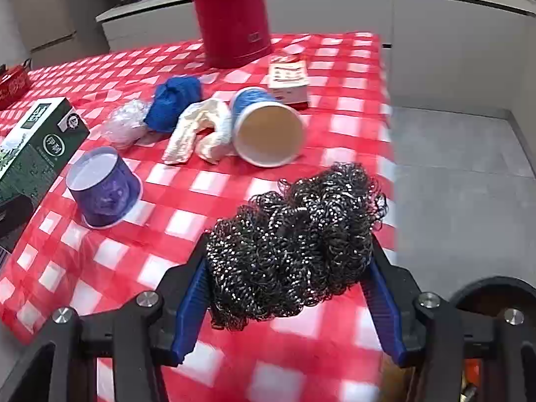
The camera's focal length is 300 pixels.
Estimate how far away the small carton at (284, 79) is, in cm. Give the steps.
Real size ≈ 5.2 cm
Opposite edges: (268, 80), (308, 78)
Size in pixels = √((308 − 268)² + (80 − 78)²) = 40 px
Depth = focal length × real size ÷ size in pixels = 300 × 5.2 ÷ 40 = 39.0 cm
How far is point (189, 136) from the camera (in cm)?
34.3
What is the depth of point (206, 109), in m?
0.36
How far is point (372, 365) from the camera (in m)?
0.16
